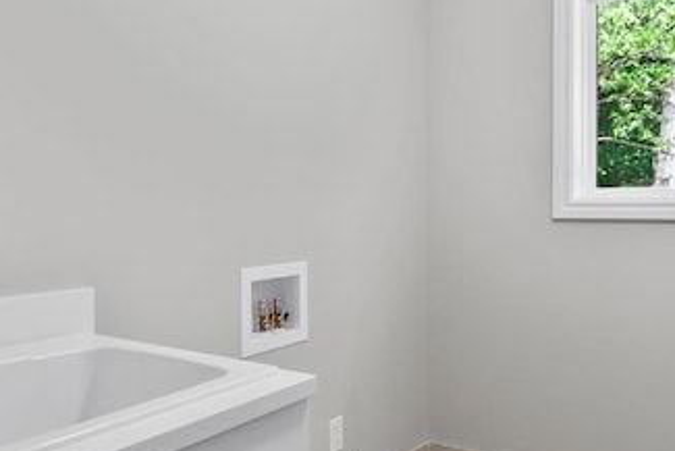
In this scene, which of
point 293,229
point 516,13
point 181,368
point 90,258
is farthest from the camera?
point 516,13

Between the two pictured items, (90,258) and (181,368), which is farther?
(90,258)

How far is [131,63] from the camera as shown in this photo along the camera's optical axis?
154 cm

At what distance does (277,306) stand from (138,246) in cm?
54

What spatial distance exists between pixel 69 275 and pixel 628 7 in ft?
6.73

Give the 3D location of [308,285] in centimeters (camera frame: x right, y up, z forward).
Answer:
(-9, -19, 204)

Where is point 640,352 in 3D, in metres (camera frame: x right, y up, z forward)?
(1.03, -0.43, 2.15)

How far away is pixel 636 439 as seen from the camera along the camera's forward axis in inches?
85.1

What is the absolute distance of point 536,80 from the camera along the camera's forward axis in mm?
2371

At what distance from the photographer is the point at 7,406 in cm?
114

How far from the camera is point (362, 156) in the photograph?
7.48 ft

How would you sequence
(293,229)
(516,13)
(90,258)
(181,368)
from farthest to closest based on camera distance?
(516,13) → (293,229) → (90,258) → (181,368)

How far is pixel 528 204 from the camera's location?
7.84 ft

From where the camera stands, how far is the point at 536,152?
2372 mm

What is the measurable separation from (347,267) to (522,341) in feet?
2.45

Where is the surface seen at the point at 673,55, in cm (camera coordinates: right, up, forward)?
(118, 60, 221)

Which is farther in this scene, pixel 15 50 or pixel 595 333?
pixel 595 333

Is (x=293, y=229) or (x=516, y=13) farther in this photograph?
(x=516, y=13)

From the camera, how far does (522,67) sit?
240cm

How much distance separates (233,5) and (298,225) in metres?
0.66

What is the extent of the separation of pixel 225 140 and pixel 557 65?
1268 mm

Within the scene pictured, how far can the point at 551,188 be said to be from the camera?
7.66 feet

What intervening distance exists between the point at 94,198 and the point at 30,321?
0.29 m
